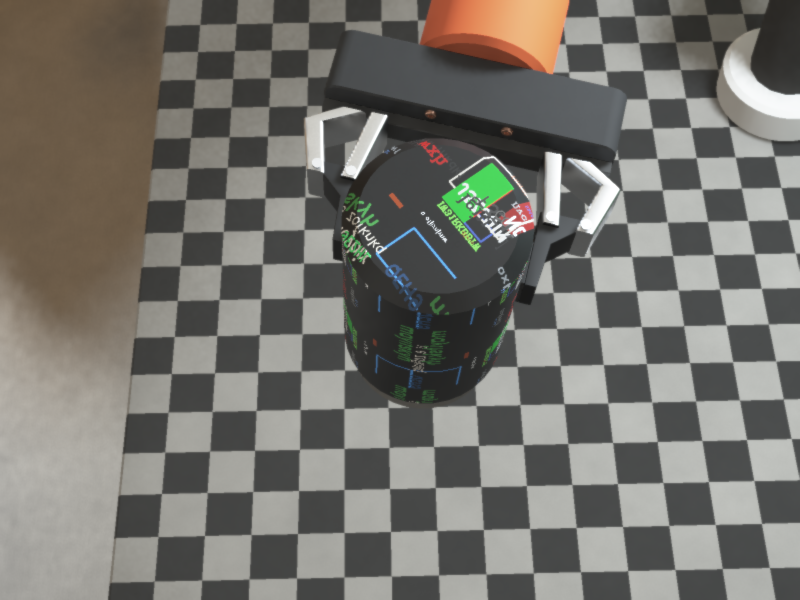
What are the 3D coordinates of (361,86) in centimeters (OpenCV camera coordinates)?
(-1.7, -9.3, 57.3)

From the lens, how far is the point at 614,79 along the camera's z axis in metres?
1.069

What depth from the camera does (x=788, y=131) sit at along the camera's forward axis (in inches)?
40.10

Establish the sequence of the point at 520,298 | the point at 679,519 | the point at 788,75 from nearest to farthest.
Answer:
the point at 520,298
the point at 679,519
the point at 788,75

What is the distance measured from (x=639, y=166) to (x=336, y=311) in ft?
0.872

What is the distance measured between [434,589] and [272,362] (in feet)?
0.658

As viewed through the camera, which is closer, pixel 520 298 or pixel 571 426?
pixel 520 298

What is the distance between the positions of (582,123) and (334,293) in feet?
1.368

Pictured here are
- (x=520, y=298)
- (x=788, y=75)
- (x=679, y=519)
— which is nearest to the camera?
(x=520, y=298)

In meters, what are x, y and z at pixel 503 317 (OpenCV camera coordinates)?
(0.041, 0.007, 0.528)

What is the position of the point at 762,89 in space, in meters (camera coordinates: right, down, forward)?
(0.279, -0.162, 1.016)

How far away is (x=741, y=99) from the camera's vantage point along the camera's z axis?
1.016 m

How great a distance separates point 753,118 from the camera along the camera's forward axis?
40.12 inches

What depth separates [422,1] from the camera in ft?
3.663

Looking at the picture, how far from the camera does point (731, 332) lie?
941mm

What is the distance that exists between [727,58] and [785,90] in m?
0.055

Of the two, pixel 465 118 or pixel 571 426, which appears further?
pixel 571 426

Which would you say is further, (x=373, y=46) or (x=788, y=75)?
(x=788, y=75)

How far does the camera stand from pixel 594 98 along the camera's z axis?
574 millimetres

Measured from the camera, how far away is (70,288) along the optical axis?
1.961 meters

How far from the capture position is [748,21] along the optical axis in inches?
43.38

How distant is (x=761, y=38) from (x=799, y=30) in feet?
0.140

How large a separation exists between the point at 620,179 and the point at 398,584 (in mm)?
366
